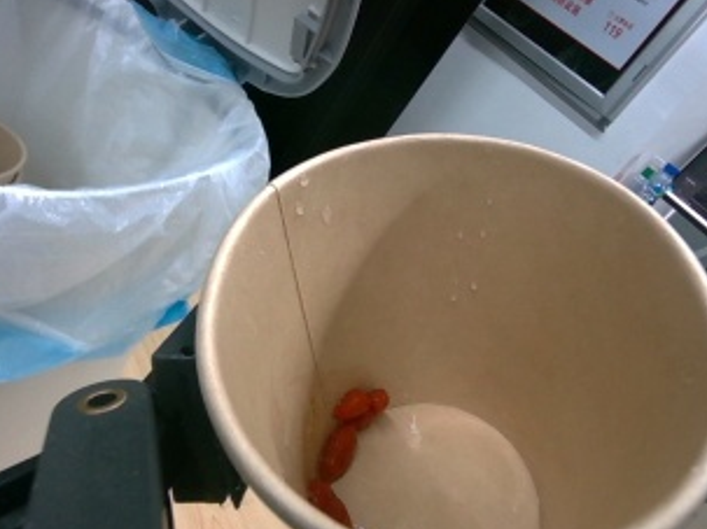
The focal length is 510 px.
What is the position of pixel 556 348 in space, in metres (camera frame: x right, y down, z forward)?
(0.044, 0.018, 0.107)

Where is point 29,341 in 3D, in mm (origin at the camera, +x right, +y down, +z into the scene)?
(-123, 29, 202)

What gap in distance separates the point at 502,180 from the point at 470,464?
0.078m

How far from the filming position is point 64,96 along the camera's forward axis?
32.8 centimetres

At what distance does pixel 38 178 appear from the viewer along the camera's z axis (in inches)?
13.74

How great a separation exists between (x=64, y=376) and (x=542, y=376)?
29.3cm

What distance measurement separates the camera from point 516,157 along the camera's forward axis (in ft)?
0.305

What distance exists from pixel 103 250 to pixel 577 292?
0.159 m

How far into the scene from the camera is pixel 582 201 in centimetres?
8.9

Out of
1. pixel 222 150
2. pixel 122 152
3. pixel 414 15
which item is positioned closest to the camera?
pixel 222 150

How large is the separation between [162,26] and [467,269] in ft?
0.898

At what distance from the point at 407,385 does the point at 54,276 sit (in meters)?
0.125

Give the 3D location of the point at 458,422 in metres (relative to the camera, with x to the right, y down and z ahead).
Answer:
(0.031, 0.046, 0.145)

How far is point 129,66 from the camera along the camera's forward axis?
306 millimetres

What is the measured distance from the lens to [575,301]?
96 mm

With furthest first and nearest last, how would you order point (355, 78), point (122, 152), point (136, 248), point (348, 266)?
1. point (355, 78)
2. point (122, 152)
3. point (136, 248)
4. point (348, 266)

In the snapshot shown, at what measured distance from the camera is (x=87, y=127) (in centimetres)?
33.0

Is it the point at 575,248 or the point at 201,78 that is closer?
the point at 575,248

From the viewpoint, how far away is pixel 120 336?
9.57 inches

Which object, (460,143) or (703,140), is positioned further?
(703,140)

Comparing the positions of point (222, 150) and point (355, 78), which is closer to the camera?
point (222, 150)

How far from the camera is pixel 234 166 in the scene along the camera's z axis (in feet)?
0.784

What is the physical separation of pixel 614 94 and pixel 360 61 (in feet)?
2.204
